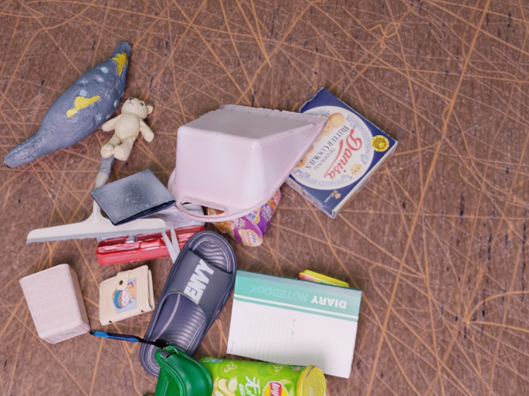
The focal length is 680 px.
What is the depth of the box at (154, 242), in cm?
121.1
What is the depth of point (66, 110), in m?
1.24
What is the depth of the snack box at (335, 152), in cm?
124.6
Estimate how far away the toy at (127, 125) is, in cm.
127.4
